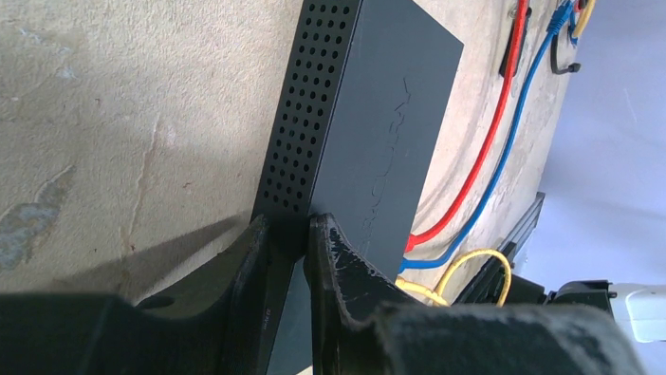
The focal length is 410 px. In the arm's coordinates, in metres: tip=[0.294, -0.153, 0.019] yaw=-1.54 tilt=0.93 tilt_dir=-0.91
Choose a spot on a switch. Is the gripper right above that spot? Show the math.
Switch: at (382, 111)
Going straight down, the gripper lands at: (261, 203)
Offset right in the picture ≈ 0.038 m
Offset up in the picture ≈ 0.035 m
Picture right, in the arm's axes = (cos(yaw), sin(yaw)) = (cos(-1.54), sin(-1.54)) = (0.031, -1.000)
Picture up, in the arm's axes = (-sin(yaw), cos(yaw)) = (1.000, 0.031)
Move = offset right × picture right + offset up × picture up = 0.038 × (0.031, -1.000) + 0.035 × (1.000, 0.031) = (0.036, -0.037) m
Goal = tip + move = (0.294, -0.153) + (0.036, -0.037) = (0.330, -0.190) m
Distance to move = √(0.036² + (-0.037)²) = 0.052 m
Lined up (within 0.02 m)? 0.052 ≥ 0.02, so no
